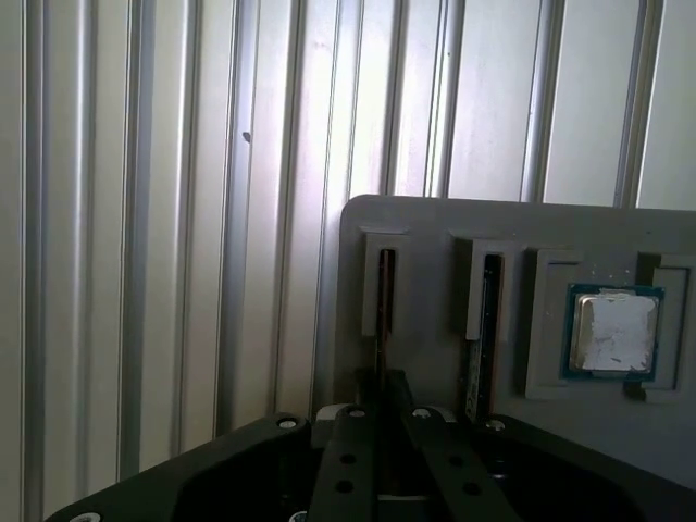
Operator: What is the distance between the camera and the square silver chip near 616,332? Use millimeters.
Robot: 158 mm.
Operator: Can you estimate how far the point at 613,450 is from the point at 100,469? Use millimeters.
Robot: 215 mm.
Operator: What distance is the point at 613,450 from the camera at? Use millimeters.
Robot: 175 mm.
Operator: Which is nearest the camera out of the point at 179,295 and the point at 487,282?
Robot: The point at 487,282.
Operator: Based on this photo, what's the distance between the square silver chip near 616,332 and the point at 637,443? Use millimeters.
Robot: 55 mm.
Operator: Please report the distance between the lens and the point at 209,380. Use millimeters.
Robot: 178 mm.
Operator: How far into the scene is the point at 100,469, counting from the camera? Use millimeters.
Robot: 181 mm.
